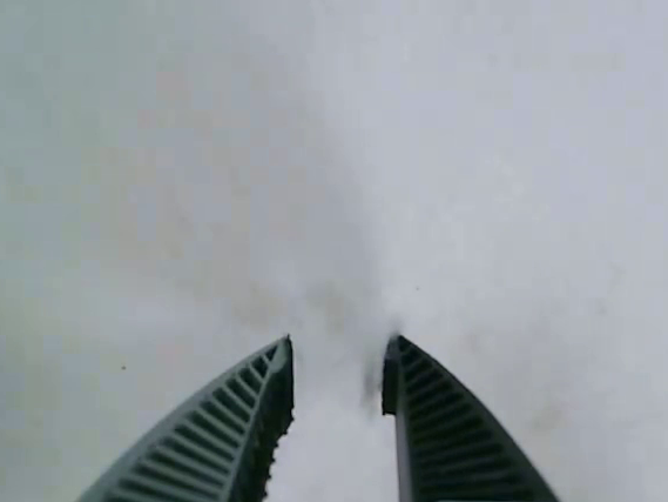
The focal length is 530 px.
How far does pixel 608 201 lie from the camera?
0.497ft

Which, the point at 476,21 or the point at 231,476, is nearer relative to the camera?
the point at 231,476

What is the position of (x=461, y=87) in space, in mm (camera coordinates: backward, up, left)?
(-144, 44, -34)

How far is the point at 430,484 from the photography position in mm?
87

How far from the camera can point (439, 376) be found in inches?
4.52

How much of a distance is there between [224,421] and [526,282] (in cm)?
9.7

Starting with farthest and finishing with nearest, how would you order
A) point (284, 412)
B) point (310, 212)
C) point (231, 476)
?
point (310, 212)
point (284, 412)
point (231, 476)

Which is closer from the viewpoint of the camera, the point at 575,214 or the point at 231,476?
the point at 231,476

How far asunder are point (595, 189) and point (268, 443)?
112mm

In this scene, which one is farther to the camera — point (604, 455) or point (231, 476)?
point (604, 455)

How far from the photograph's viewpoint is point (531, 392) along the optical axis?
0.162 meters

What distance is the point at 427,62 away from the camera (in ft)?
0.469

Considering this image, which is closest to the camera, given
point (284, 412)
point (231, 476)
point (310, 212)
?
point (231, 476)

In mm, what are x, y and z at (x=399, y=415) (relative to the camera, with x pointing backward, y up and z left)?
(-107, -33, -13)

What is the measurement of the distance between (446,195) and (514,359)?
0.054 m

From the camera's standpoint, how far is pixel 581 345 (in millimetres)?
159

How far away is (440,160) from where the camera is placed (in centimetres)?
14.8

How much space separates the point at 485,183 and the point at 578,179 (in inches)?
1.02

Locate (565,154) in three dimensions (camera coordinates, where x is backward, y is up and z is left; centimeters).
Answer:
(-14.8, 2.7, -6.4)

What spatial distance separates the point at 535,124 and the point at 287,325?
0.089m

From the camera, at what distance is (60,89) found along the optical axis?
0.143m

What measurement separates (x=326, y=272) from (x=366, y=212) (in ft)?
0.068

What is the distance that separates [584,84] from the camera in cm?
14.5
